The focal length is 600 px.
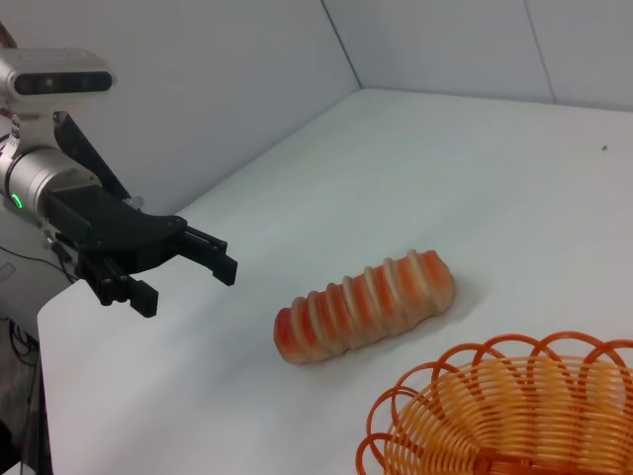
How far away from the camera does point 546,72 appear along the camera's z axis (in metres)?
0.612

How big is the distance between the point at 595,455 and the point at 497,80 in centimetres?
48.4

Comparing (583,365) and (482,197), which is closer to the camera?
(583,365)

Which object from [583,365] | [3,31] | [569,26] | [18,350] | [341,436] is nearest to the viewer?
[583,365]

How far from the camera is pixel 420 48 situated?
77.3cm

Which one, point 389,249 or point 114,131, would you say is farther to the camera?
point 114,131

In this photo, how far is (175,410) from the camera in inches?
20.24

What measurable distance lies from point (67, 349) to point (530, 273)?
541mm

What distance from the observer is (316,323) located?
44.8 centimetres

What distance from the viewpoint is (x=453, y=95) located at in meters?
0.780

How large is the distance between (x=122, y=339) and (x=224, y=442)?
268 millimetres

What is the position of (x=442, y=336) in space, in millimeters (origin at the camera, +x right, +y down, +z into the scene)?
(85, 70, 429)

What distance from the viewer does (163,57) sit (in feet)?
2.771

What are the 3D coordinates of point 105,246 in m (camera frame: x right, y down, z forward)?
(-0.136, 0.005, 0.376)

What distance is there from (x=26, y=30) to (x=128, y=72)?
0.131 meters

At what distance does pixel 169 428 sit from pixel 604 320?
0.342m

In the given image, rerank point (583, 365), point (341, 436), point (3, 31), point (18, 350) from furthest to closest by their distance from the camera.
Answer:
point (18, 350) > point (3, 31) > point (341, 436) > point (583, 365)

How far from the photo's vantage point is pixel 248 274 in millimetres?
650

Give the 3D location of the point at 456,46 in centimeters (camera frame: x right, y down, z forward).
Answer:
(15.6, -22.7, 70.8)

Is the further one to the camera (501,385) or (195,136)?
(195,136)

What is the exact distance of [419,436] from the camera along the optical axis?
346 millimetres

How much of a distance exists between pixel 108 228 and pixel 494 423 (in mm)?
263

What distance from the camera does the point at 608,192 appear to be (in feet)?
1.550
